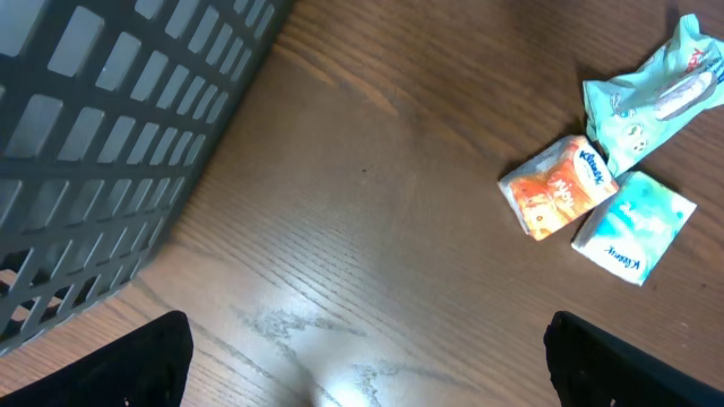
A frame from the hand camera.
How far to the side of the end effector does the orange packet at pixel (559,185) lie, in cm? right: 14.5 cm
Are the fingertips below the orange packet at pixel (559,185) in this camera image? yes
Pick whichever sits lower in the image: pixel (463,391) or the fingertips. pixel (463,391)
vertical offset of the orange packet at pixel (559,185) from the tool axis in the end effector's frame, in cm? down: 3.5 cm
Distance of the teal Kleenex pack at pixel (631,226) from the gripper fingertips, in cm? 26.8 cm
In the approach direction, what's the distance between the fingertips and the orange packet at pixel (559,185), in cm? 18.0 cm
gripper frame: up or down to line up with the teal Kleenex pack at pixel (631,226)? down
